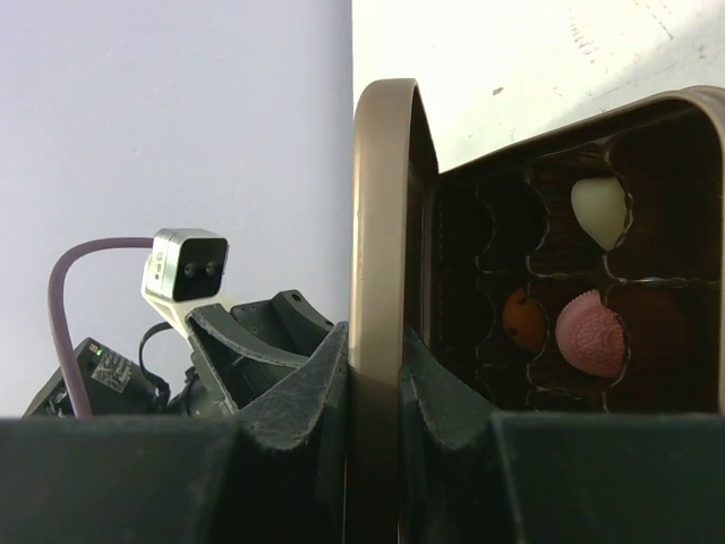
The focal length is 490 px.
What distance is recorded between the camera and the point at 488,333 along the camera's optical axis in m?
0.237

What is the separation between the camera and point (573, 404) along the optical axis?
0.179 m

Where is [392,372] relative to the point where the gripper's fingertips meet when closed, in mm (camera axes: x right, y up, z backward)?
(3, -3, 45)

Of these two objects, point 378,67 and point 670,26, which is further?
point 378,67

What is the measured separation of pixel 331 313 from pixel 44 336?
0.375m

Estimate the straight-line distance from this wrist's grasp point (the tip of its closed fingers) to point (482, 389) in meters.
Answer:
0.103

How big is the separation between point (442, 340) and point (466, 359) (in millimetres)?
15

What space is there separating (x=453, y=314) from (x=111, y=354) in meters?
0.221

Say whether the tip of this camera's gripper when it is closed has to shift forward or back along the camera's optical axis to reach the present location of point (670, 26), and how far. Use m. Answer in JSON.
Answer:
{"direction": "forward", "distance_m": 0.030}

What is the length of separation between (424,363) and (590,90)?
181 millimetres

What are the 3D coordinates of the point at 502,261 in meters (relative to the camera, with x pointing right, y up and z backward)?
(0.065, 0.005, -0.224)

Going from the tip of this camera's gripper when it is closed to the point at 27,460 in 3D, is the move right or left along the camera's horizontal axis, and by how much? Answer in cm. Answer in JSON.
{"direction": "left", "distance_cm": 2.5}

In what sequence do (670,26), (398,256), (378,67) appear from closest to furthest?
(398,256) < (670,26) < (378,67)

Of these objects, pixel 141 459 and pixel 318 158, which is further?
pixel 318 158

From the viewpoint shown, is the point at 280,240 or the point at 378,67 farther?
the point at 280,240

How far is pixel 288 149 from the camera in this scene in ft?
2.338

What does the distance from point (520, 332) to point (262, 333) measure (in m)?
0.167

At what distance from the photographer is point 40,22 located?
0.635m

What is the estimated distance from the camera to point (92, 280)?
0.658 m

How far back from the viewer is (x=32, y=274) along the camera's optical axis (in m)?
0.641

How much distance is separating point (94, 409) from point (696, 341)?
12.28 inches

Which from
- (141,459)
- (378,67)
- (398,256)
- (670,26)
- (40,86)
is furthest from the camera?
(40,86)

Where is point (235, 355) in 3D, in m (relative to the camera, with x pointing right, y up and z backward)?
(-0.070, -0.046, -0.275)

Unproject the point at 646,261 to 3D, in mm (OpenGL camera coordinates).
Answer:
(86, 3, -145)

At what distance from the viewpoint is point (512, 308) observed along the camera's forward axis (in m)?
0.220

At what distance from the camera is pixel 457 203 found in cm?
25.5

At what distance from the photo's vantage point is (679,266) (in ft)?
0.473
